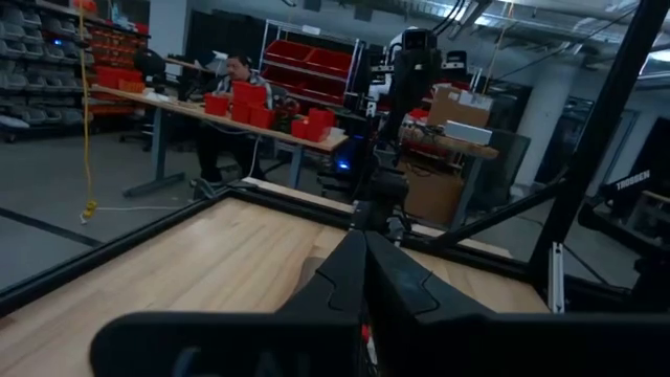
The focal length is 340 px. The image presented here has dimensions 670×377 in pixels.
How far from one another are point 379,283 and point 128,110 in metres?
5.138

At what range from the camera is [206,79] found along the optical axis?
3.368m

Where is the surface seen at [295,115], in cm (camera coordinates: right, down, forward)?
(-30.8, -55.9, 249.1)

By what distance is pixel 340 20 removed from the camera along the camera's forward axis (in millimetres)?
5093

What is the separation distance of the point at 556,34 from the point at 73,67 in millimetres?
6103

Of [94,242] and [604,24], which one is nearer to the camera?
[94,242]

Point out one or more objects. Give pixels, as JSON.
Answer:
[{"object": "person", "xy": [239, 69]}]

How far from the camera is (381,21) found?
5.082 meters

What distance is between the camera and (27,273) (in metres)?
1.647

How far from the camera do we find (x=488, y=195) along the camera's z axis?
2848mm

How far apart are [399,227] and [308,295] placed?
74.5 centimetres

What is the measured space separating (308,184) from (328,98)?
1.466 metres

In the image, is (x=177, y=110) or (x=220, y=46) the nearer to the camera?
(x=177, y=110)

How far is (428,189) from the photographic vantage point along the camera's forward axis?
2496 millimetres

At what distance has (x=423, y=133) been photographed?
2.391m

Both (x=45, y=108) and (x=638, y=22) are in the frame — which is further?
(x=45, y=108)

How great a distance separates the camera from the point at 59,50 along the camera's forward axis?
3.632 meters

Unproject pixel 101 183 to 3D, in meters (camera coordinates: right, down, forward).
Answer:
(-1.988, -0.068, 2.823)
